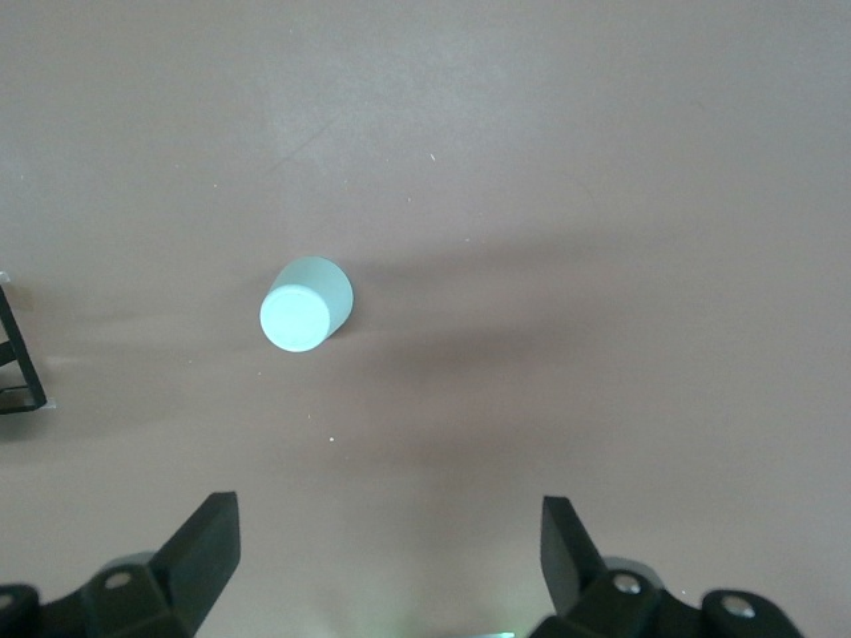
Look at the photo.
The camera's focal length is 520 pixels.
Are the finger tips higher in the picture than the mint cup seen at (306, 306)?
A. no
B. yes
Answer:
A
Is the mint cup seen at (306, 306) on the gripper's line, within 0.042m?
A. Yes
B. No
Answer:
B
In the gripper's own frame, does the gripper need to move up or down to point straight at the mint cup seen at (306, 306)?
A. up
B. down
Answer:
A
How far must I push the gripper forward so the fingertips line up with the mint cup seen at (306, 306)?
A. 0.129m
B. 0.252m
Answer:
B
